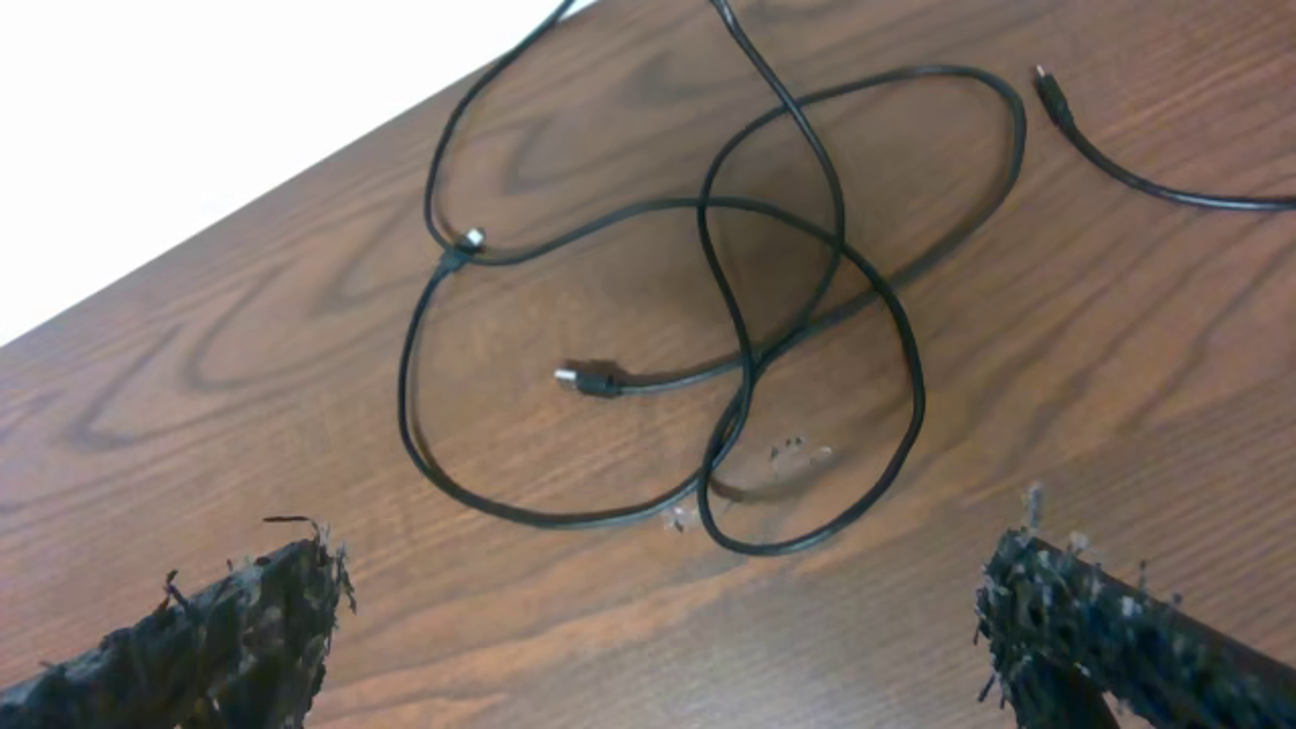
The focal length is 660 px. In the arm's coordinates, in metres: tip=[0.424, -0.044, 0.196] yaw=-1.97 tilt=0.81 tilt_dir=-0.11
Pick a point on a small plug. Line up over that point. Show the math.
Small plug: pixel (1045, 84)
Going straight down, the gripper lands at: (782, 599)
Gap right in the image ≈ 0.137 m
Gap up in the image ≈ 0.228 m
Image right, in the arm's axes = (cos(yaw), sin(yaw)) = (cos(-1.97), sin(-1.97)) = (-0.389, -0.921)
Image up, in the arm's axes = (-sin(yaw), cos(yaw)) = (0.921, -0.389)
Move = gap right × image right + gap up × image up = 0.137 × (-0.389, -0.921) + 0.228 × (0.921, -0.389) = (0.157, -0.215) m
Target = tip + move = (0.424, -0.044) + (0.157, -0.215) = (0.581, -0.259) m
Distance to move = √(0.157² + (-0.215)²) = 0.266 m
Lined up to begin with (within 0.02 m)? 0.266 ≥ 0.02, so no
